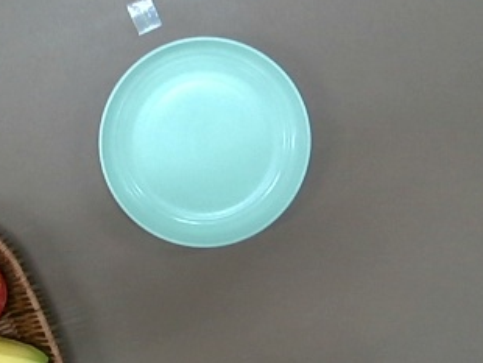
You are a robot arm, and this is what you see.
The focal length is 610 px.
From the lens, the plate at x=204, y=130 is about 58.4 centimeters away.
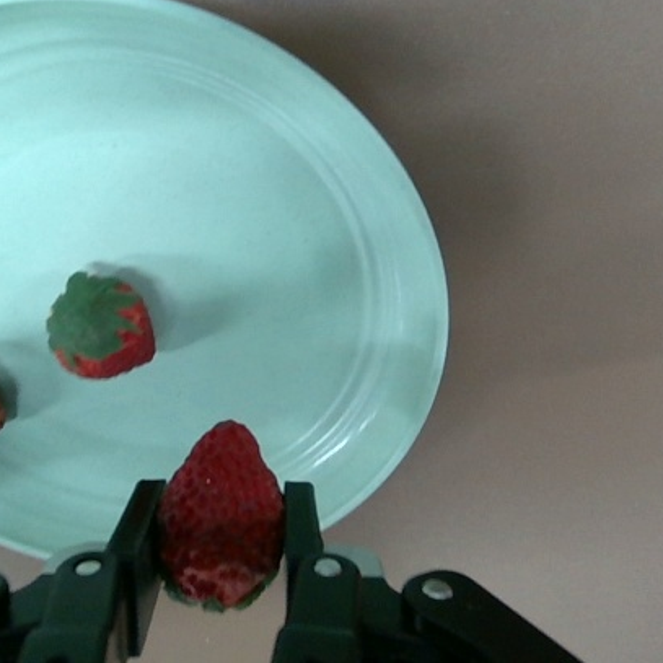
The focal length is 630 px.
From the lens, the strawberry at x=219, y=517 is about 13.9 centimeters away.
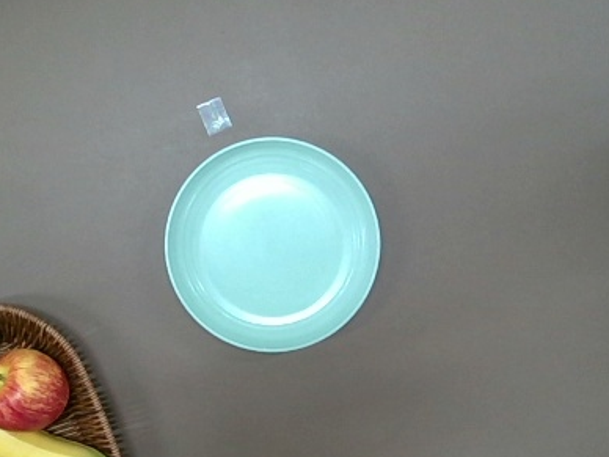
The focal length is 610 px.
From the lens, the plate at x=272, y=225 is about 57.9 centimeters away.
